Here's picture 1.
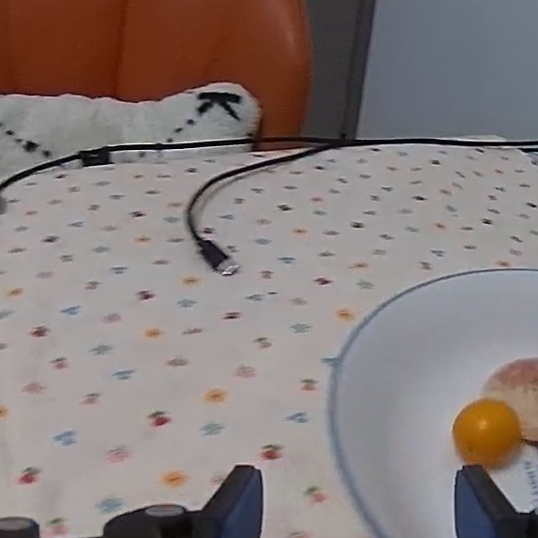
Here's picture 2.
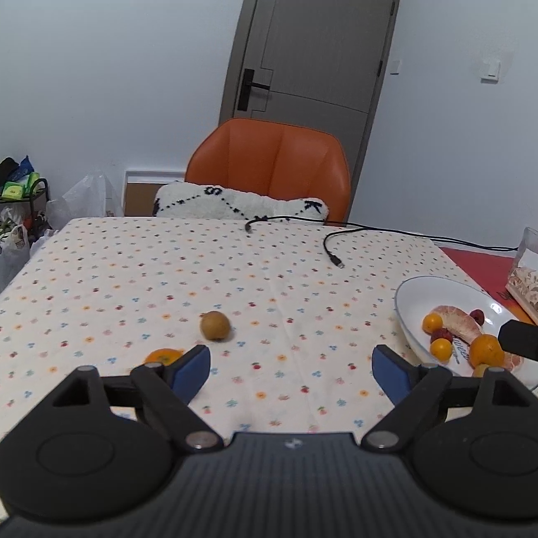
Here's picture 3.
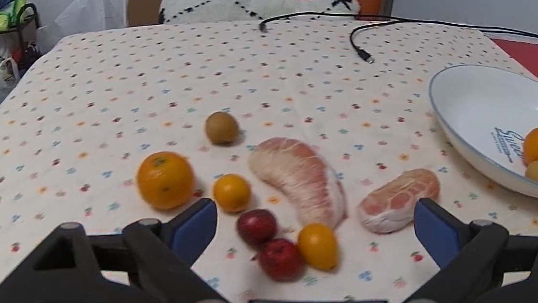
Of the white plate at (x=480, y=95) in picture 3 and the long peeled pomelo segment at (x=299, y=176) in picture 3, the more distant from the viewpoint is the white plate.
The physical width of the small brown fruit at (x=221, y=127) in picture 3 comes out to 29 millimetres.
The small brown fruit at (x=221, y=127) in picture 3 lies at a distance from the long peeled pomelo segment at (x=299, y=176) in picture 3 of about 78 millimetres.
